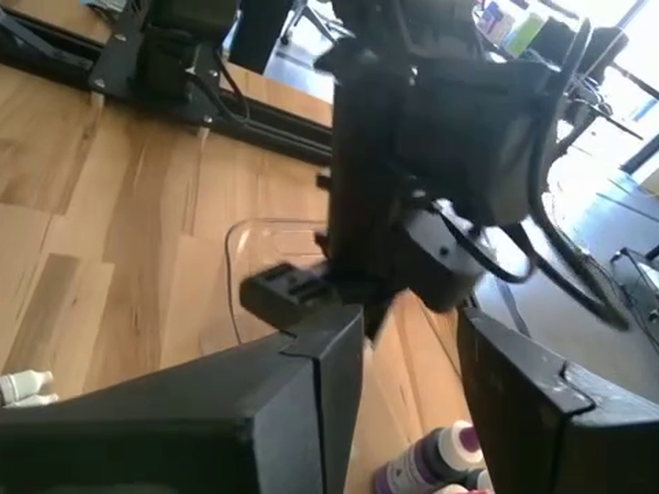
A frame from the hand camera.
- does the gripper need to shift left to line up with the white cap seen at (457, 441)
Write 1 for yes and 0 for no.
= 0
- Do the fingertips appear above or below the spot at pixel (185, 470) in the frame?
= above
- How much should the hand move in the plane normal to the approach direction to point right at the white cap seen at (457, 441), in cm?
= 4.3 to the right; 16.0 down
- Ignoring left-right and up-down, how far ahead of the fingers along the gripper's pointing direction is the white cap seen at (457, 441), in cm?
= 12.5
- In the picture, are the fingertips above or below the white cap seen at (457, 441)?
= above
